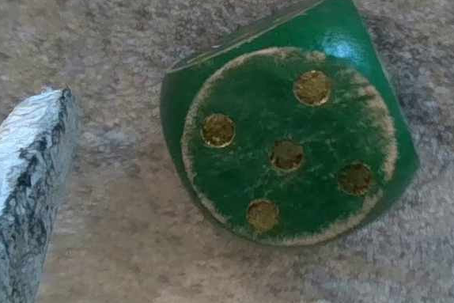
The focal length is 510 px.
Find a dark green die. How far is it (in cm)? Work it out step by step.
Position in the image: (287, 124)
Endpoints: (182, 179), (391, 88)
Size in the image = sqrt((391 - 182)^2 + (179 - 88)^2) = 228 px
Actual size ≈ 5.0 cm
Depth = focal length * actual size / size in the image = 510 * 5.0 / 228 = 11.2 cm
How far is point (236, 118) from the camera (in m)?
0.110
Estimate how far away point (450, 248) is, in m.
0.170
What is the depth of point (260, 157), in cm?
11.2
